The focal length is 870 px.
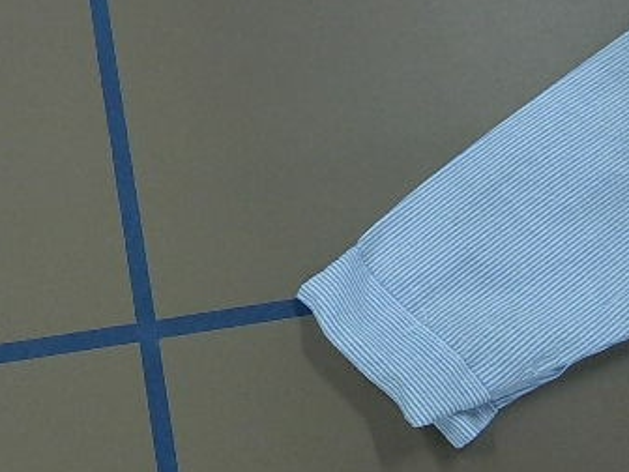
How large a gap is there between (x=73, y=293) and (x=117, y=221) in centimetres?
4.5

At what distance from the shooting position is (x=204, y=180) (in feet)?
1.558

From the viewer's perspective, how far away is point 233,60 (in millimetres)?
500

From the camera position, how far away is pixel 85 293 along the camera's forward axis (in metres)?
0.445

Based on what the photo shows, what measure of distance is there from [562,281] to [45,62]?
1.022ft

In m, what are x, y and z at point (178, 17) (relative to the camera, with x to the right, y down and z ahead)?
(-0.079, -0.126, 0.503)

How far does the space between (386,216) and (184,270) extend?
0.379 ft

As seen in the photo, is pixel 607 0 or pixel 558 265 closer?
pixel 558 265

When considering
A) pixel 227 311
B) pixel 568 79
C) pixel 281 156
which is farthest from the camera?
pixel 568 79

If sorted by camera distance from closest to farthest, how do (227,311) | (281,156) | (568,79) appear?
1. (227,311)
2. (281,156)
3. (568,79)

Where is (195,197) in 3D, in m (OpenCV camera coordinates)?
(-0.065, -0.021, 0.471)

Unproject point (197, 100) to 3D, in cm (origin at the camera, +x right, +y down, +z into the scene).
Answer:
(-6.6, -7.6, 48.9)

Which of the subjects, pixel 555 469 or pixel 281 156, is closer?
pixel 555 469

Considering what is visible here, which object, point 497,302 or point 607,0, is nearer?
point 497,302

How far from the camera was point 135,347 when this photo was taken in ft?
1.445

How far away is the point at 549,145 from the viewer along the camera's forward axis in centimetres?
51.4

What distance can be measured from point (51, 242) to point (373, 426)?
7.60 inches

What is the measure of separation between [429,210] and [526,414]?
0.121m

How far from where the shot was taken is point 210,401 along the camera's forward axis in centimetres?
43.8

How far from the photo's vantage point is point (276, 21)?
51.3cm

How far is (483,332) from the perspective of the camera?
1.525ft

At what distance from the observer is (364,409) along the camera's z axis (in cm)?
45.0

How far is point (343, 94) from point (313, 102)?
0.060ft
